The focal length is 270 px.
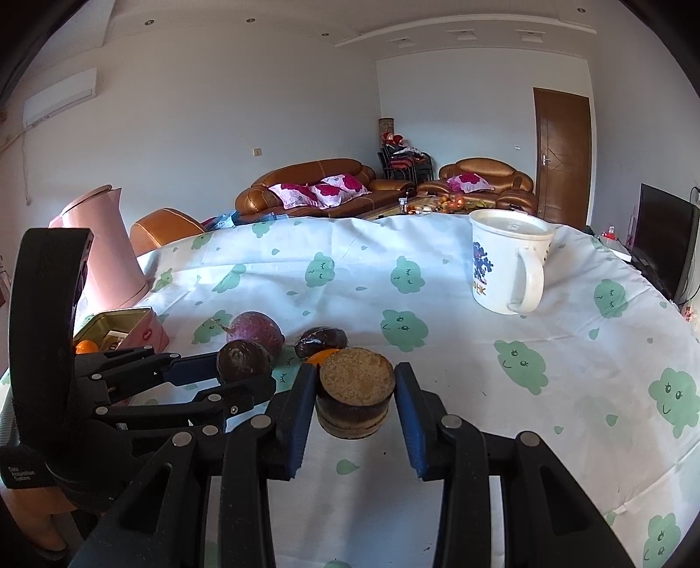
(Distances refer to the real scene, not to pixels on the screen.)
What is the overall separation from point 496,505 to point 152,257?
25.98 inches

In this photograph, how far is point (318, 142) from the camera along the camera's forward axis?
3.092 metres

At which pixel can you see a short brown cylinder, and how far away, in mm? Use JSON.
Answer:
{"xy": [355, 389], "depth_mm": 110}

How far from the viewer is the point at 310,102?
109.80 inches

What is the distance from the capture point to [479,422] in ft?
0.517

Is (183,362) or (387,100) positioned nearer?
(183,362)

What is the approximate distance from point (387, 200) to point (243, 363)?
299.5 centimetres

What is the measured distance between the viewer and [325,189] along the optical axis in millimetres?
2619

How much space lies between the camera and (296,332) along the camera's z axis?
0.268 meters

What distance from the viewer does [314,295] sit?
1.073ft

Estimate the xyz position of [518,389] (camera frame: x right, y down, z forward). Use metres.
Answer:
(0.130, 0.069, 0.175)

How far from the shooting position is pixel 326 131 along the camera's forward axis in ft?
10.283

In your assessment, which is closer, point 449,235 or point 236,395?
point 236,395

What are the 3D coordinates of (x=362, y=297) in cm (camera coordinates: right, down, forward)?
(1.1, -0.4, 31.3)

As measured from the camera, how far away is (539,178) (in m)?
2.879

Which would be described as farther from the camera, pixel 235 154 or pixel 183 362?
pixel 235 154

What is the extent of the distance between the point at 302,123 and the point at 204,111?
131.1 centimetres

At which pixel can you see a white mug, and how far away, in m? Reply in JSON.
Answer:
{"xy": [508, 266], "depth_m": 0.229}

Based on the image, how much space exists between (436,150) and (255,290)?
14.043ft
